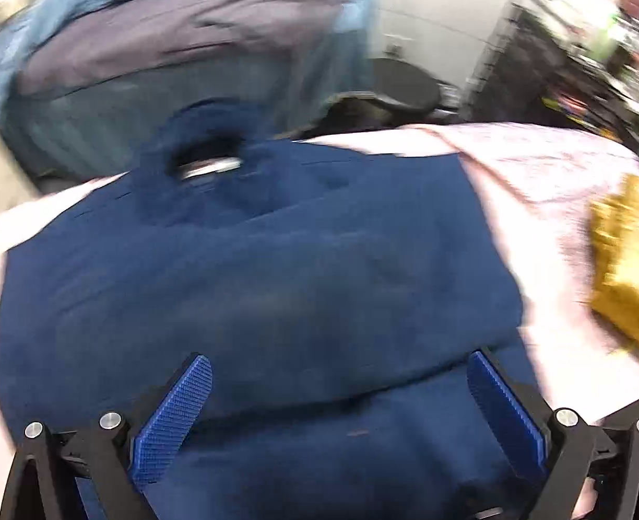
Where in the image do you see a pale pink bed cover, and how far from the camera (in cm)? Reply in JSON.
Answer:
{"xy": [549, 170], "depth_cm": 40.2}

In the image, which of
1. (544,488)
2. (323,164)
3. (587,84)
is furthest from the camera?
(587,84)

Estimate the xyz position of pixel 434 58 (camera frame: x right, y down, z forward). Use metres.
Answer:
(0.475, -0.860, 1.088)

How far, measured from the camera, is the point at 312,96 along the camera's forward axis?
74.2cm

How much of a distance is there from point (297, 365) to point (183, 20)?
31.44 inches

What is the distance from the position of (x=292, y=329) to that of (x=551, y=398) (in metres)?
0.289

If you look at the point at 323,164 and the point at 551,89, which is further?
the point at 551,89

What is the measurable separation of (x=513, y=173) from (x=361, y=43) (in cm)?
51.9

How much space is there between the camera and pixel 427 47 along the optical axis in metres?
1.053

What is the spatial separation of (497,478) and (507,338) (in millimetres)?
119

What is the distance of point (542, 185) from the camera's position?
1.267 feet

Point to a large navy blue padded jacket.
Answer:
(257, 285)

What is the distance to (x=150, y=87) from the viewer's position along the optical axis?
2.203 ft

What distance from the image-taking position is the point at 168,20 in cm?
56.5

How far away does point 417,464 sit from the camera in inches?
7.12

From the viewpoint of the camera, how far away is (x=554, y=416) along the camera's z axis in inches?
2.34

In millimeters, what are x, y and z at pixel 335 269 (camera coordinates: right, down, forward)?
(11, 7, 220)

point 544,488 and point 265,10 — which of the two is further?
point 265,10

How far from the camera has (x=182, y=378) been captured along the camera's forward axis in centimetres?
8.9
